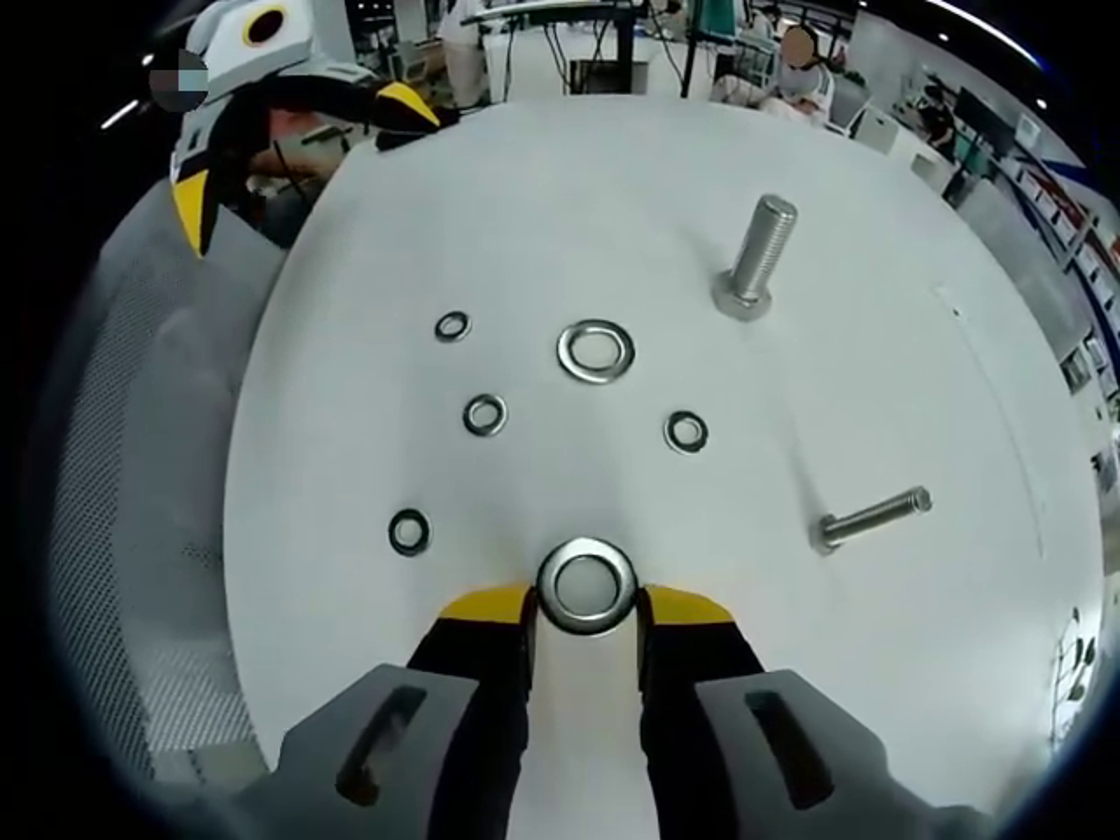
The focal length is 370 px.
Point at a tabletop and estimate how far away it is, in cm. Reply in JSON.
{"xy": [525, 195], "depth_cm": 22.8}
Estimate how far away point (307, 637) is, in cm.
10.9
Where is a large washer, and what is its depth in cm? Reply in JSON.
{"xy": [588, 585], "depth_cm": 12.2}
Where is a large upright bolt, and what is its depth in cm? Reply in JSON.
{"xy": [758, 254], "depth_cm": 14.5}
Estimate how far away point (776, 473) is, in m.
0.14
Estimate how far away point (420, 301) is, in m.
0.18
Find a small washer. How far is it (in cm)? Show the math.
Location: (485, 413)
Edges: (462, 415), (506, 415)
Apparent span = 506 - 462 = 44 px
True span ≈ 1.9 cm
Depth = focal length * true span / apparent span = 370 * 1.9 / 44 = 16.0 cm
